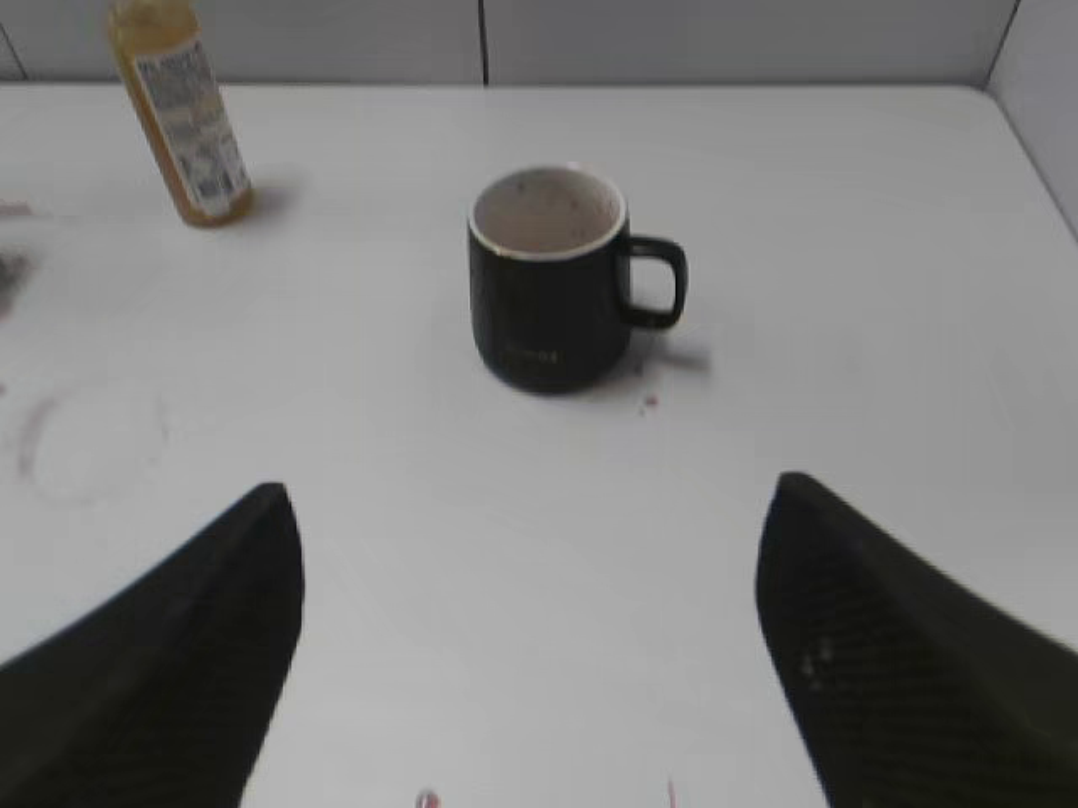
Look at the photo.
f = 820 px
In a horizontally flipped copy of this photo, which side would the juice bottle at (165, 74) be on compared with the mug, left or right?
right
If the photo were cut vertically halfway between the mug and the juice bottle at (165, 74), would the mug be on the right or left piece?
right
